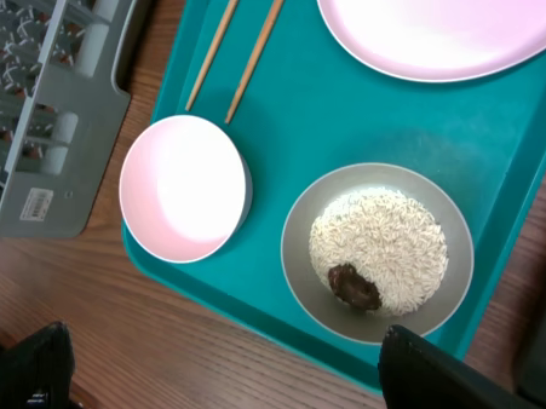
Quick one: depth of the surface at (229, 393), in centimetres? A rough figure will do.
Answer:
35 centimetres
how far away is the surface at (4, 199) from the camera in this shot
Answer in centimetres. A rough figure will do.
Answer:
30 centimetres
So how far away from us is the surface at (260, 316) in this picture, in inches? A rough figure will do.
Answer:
13 inches
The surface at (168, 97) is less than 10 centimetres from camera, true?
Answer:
nope
